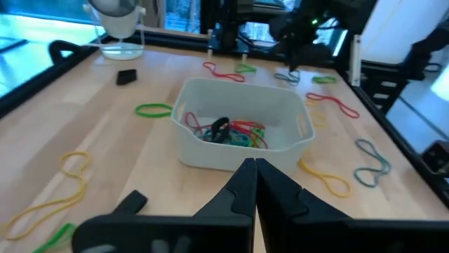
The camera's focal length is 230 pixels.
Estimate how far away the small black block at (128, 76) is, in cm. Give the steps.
Physical size: about 4.1 cm
Edges: (117, 78), (136, 76)
Size in the image = sqrt((136 - 117)^2 + (78 - 76)^2) = 19 px
Depth = focal length * physical size / size in the image = 230 * 4.1 / 19 = 49.6 cm
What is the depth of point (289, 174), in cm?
34.5
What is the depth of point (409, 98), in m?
2.641
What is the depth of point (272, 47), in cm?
72.3
